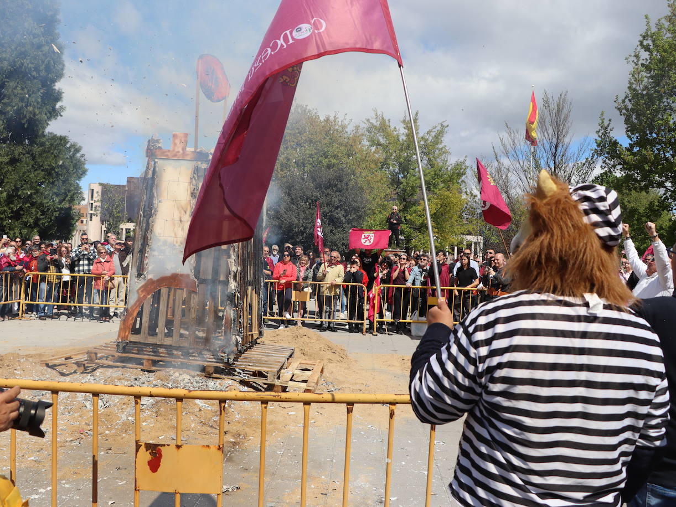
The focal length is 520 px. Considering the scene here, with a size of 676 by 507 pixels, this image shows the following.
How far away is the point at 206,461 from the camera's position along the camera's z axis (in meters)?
2.75

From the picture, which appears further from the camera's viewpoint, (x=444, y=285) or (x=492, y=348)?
(x=444, y=285)

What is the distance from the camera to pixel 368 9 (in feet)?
9.78

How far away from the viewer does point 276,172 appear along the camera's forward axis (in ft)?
118

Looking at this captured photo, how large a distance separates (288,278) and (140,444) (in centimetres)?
1038

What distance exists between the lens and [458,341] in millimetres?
1599

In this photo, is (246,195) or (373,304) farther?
(373,304)

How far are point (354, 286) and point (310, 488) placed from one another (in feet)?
29.6

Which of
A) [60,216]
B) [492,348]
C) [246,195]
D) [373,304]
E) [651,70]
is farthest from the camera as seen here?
[60,216]

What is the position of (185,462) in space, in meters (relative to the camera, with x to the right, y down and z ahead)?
(-0.82, 1.12, 2.75)

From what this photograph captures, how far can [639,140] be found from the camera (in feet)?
71.8

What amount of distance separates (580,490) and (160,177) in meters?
6.16

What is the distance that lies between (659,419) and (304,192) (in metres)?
33.0

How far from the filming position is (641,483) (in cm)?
177

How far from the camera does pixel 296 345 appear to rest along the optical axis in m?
9.27

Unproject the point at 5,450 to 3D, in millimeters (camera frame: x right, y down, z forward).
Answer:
(-3074, 1826, 4710)

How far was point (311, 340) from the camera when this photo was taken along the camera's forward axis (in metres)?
9.65

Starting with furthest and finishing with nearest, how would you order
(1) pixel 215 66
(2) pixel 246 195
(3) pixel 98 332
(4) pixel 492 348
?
(3) pixel 98 332 > (1) pixel 215 66 > (2) pixel 246 195 > (4) pixel 492 348

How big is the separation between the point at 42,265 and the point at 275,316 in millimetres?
6042

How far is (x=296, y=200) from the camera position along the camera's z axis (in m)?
34.3

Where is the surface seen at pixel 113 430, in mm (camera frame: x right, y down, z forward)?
(-2276, 1796, 5177)

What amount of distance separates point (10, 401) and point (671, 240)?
2430 centimetres
